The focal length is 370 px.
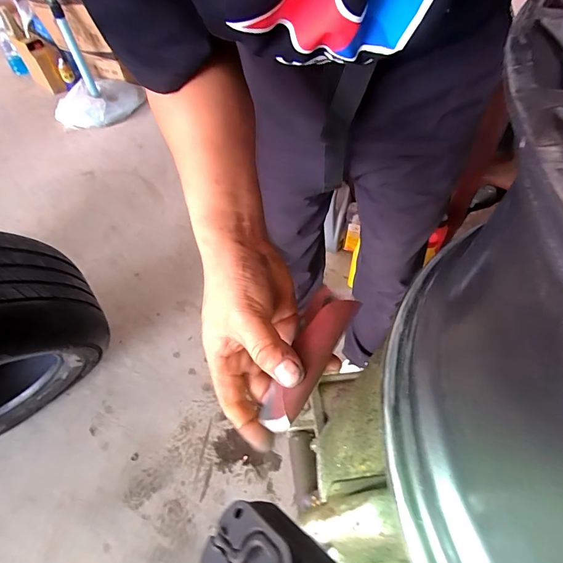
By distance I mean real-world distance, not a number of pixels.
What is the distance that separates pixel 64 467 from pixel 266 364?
3.125ft

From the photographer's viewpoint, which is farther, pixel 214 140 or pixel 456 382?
pixel 214 140

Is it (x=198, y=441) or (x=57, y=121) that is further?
(x=57, y=121)

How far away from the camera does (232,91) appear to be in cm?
34.2

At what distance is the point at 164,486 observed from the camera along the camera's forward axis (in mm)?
913

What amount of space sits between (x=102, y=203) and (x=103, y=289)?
0.509 m

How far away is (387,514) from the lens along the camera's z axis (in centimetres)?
24.3

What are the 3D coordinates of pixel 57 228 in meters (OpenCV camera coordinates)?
(-0.874, -0.206, 1.457)

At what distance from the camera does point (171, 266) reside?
1371mm

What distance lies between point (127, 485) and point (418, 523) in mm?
908

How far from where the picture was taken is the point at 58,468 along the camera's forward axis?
3.036 feet

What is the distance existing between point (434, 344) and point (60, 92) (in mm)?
2621

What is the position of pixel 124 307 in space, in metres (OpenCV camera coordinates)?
(-0.522, 0.085, 1.237)

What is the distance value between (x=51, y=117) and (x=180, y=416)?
187.7cm

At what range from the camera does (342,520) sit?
25.1 cm

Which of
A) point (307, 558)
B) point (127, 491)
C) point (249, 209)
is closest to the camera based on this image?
point (307, 558)

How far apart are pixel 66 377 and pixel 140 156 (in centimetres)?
122.0

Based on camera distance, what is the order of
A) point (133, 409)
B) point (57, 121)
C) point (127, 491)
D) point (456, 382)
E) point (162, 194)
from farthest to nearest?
point (57, 121)
point (162, 194)
point (133, 409)
point (127, 491)
point (456, 382)

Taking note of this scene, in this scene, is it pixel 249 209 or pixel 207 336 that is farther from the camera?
pixel 249 209

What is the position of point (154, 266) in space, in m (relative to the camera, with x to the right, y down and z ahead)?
(-0.467, -0.056, 1.375)

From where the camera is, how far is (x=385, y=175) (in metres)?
0.568

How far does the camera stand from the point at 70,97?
2.070 m

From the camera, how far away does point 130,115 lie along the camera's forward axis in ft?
6.620
